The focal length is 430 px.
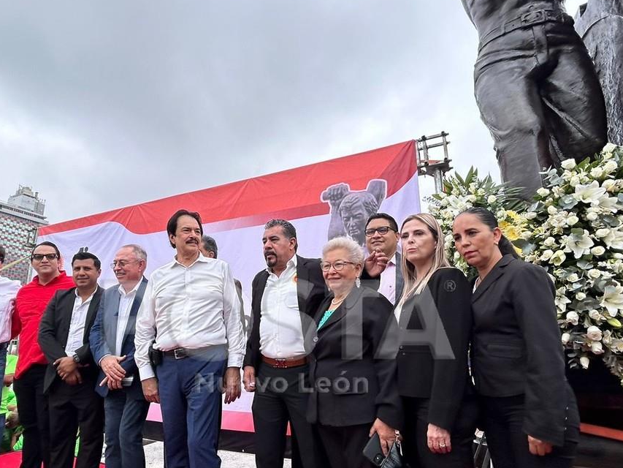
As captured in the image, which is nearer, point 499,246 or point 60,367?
point 499,246

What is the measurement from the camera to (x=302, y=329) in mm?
2254

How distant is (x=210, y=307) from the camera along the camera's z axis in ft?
8.07

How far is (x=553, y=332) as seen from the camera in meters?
1.60

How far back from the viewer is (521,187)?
310cm

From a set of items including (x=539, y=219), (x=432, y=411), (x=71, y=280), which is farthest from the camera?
(x=71, y=280)

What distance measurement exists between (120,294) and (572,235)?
9.14 ft

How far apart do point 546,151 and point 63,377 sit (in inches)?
144

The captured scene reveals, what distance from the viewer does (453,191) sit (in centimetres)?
280

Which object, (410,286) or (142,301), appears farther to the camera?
(142,301)

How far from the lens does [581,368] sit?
8.41 feet

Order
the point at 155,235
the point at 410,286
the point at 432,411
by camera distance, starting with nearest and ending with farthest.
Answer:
1. the point at 432,411
2. the point at 410,286
3. the point at 155,235

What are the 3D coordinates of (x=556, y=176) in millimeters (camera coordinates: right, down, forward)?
(1465, -333, 2751)

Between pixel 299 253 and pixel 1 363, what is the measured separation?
8.65 feet

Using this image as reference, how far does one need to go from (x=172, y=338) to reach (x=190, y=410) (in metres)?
0.41

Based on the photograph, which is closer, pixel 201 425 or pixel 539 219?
pixel 201 425

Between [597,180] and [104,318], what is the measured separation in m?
3.11

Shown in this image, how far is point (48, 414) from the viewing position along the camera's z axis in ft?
9.28

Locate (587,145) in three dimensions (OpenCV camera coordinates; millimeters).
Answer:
(2023, -640, 3407)

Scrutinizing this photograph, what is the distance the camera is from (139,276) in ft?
9.60

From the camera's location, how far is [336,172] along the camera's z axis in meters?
4.33

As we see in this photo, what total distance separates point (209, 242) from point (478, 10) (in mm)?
2875

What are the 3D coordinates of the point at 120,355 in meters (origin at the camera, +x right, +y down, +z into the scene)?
(-1.26, 0.80, 2.68)
